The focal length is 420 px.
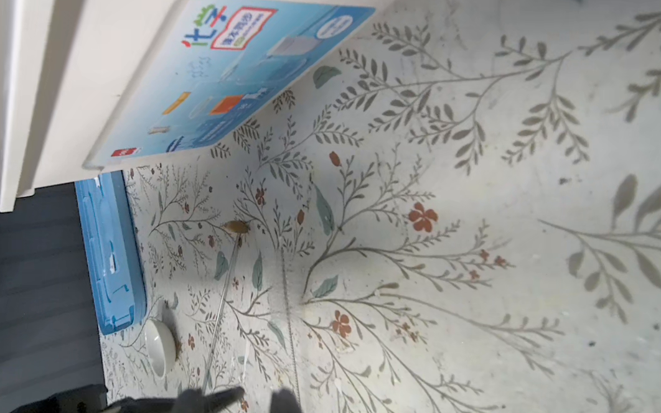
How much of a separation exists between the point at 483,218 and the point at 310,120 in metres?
0.117

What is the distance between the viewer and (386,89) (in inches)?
8.90

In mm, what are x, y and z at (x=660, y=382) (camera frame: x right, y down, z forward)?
(104, 53, 169)

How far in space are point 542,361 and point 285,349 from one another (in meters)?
0.178

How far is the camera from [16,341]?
2.323 feet

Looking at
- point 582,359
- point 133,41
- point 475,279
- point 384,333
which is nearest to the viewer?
point 133,41

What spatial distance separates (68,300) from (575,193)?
34.93 inches

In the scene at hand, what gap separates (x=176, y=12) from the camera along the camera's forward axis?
0.453 feet

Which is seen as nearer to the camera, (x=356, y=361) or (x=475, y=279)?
(x=475, y=279)

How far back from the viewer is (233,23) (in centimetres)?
16.2

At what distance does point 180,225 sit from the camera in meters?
0.434

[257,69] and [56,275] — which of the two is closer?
[257,69]

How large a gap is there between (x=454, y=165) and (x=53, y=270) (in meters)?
0.844

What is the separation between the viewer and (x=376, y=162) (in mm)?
237

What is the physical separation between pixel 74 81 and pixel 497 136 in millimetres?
175

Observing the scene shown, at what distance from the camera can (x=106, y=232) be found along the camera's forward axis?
25.44 inches

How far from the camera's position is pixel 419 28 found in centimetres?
20.9

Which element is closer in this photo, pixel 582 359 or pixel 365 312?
pixel 582 359

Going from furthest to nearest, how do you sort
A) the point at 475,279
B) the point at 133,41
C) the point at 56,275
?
the point at 56,275 > the point at 475,279 > the point at 133,41

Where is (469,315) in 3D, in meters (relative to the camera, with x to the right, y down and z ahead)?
(0.060, 0.045, 0.213)

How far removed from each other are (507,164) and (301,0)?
10.5cm

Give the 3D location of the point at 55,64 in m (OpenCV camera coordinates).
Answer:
(-0.098, -0.048, 0.130)

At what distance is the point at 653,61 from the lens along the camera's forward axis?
156 millimetres
